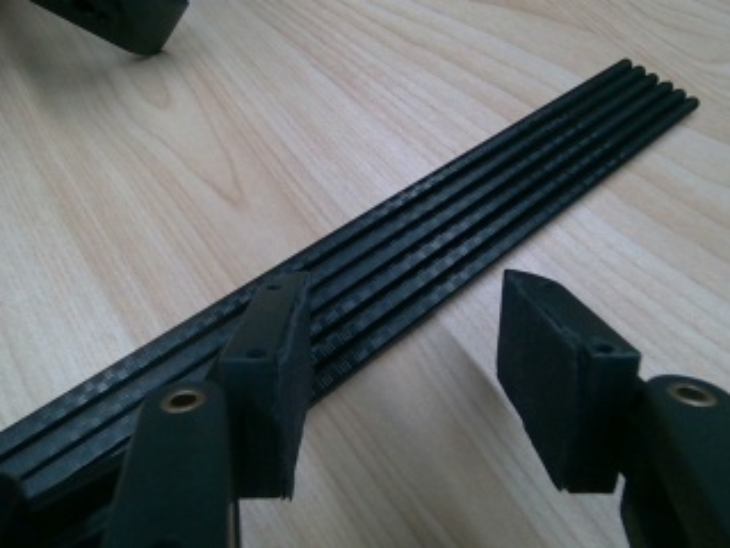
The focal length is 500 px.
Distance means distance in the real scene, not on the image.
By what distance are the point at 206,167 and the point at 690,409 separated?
5.11 inches

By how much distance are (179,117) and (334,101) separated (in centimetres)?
4.9

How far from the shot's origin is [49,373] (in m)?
0.12

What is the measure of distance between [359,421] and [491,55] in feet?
0.42

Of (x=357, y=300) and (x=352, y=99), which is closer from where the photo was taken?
(x=357, y=300)

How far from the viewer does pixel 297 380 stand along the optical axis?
7.9 centimetres

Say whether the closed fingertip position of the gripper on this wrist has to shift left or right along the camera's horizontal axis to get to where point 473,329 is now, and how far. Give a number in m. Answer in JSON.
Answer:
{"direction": "right", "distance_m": 0.017}

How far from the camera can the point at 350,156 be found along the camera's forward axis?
0.480 feet

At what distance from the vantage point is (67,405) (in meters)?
0.11

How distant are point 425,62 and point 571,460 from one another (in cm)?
13.5

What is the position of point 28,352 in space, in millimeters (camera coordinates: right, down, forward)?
(-81, 19, 118)

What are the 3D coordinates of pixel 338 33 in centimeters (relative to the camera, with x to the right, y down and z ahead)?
(-0.9, -8.5, 17.3)

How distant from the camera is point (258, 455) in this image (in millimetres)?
69

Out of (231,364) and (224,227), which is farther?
(224,227)

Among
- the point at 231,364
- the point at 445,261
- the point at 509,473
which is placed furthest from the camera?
the point at 445,261

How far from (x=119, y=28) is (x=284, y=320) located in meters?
0.13

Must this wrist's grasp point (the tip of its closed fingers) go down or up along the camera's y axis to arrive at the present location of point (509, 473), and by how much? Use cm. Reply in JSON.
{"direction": "down", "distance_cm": 3.6}

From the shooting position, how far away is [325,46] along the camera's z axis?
0.17m

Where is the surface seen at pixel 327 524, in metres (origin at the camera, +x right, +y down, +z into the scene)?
(-0.008, 0.051, 0.100)

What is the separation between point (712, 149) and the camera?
145 mm

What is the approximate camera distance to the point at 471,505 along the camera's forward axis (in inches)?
3.98

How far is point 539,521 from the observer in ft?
0.33

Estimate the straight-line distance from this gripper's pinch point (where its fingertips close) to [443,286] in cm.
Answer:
1.6

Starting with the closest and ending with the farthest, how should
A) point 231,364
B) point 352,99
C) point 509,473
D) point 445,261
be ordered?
1. point 231,364
2. point 509,473
3. point 445,261
4. point 352,99

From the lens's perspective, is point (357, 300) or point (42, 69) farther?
point (42, 69)

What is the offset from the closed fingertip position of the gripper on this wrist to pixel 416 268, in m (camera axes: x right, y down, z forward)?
(0.004, -0.008, 0.012)

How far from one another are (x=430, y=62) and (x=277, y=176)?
0.07 meters
